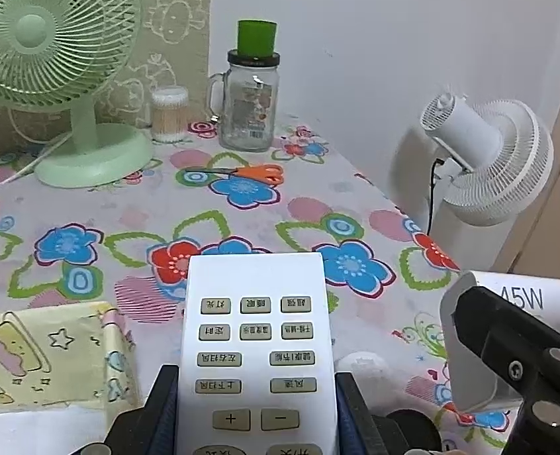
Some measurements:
Taking depth into account, the spot at [79, 367] and the green desk fan located at [49, 35] are 12 inches apart.
Taking depth into account, the white remote control located at [257, 406] and the white floor fan located at [494, 155] are 31 inches apart.
Taking depth into account, the table located at [91, 234] and the spot at [226, 209] are 6 inches apart.
Taking depth into account, the spot at [65, 125] and the spot at [345, 230] are 18 inches apart.
Taking depth into account, the spot at [208, 398] and the spot at [316, 114] are 28 inches apart.
From the viewpoint of this photo, the spot at [345, 230] is 18 inches away.
Out of the white floor fan located at [494, 155] and the table located at [91, 234], the one further from the camera is the white floor fan.
The white remote control located at [257, 406] appears at a camera distance of 4 inches.
